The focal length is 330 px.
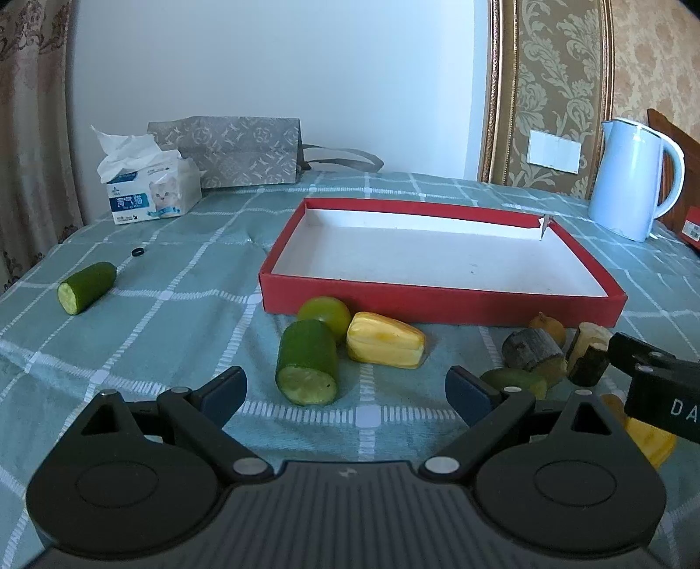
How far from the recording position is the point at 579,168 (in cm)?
68.7

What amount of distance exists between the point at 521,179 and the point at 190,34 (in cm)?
97.1

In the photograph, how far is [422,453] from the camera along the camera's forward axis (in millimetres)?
147

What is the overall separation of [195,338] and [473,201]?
475mm

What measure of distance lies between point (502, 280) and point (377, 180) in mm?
375

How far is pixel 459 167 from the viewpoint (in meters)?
0.802

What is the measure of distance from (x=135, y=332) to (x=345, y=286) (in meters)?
0.168

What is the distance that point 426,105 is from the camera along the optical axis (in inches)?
28.41

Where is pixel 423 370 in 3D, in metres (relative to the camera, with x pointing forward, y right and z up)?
(0.197, 0.048, -0.049)

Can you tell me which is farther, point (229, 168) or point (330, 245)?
point (229, 168)

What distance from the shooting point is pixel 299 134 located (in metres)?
0.515

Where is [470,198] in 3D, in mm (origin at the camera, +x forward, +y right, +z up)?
(536, 219, 165)

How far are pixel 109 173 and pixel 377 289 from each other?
451 millimetres

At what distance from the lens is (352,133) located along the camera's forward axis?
76.8 centimetres

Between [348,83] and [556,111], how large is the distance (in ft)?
1.780

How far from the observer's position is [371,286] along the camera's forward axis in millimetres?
219

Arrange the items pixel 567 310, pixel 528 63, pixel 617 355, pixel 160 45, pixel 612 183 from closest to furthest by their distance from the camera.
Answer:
pixel 617 355
pixel 567 310
pixel 612 183
pixel 528 63
pixel 160 45

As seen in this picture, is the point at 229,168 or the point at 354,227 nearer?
the point at 354,227

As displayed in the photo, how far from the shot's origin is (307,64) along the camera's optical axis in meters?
0.672

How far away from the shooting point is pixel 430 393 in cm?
18.1

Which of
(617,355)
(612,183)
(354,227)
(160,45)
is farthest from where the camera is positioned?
(160,45)

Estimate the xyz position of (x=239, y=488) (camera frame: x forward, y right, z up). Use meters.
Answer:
(0.052, -0.020, -0.037)

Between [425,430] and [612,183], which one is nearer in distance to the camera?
[425,430]
